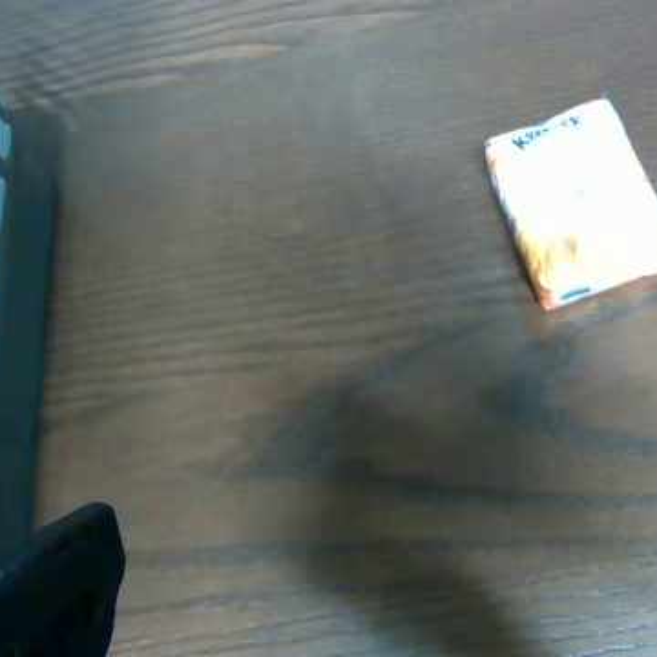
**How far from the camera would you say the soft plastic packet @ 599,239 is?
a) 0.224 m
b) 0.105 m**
a

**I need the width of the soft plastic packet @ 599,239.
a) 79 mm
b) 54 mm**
b

